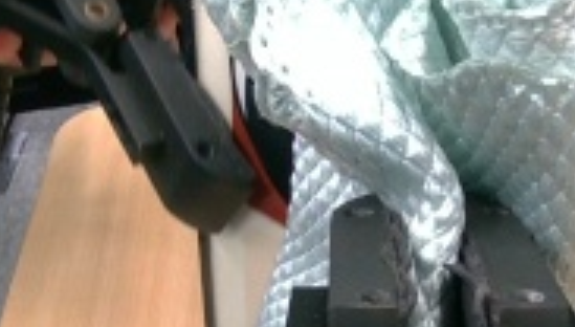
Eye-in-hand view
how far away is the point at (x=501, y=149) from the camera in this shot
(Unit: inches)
It's roughly 3.3 inches from the lens.
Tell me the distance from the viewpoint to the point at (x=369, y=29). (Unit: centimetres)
Around 8.7 centimetres.
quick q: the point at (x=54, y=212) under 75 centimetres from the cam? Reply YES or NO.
YES.
